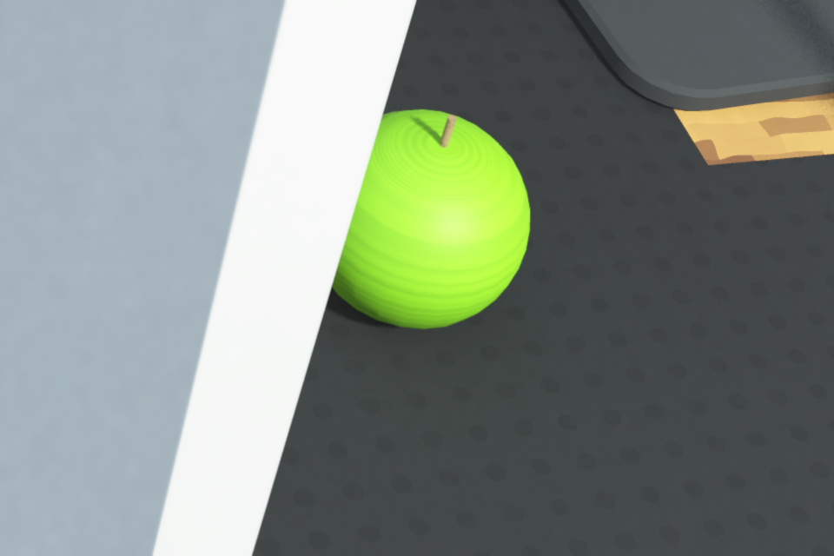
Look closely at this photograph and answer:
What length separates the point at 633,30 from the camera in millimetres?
716

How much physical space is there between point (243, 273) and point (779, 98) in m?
0.424

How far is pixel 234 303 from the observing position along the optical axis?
0.336 metres

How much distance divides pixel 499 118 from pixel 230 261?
36.3 centimetres

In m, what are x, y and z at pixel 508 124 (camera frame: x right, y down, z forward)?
(0.030, -0.051, 0.682)

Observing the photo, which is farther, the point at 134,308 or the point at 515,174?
the point at 515,174

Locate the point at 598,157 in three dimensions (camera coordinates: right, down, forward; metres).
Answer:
(0.060, -0.040, 0.681)

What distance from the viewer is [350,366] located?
0.590 m

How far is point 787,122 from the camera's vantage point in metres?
0.717

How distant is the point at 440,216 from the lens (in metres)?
0.565

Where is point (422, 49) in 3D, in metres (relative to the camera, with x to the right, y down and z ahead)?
(0.002, -0.078, 0.699)

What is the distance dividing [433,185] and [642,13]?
188mm

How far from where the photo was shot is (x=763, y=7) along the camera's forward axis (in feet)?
2.443

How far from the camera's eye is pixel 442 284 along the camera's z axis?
0.571m

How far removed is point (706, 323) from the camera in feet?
2.091

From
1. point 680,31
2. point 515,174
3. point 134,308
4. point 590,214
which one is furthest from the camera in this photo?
point 680,31

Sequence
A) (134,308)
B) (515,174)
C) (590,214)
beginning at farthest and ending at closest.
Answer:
(590,214), (515,174), (134,308)

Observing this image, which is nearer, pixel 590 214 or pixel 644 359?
pixel 644 359

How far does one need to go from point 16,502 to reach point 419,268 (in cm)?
13.3

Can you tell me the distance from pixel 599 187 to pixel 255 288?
348 millimetres

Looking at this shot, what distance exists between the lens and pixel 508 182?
0.580m

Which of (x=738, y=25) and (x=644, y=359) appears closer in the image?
(x=644, y=359)

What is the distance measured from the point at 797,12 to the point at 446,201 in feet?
0.772
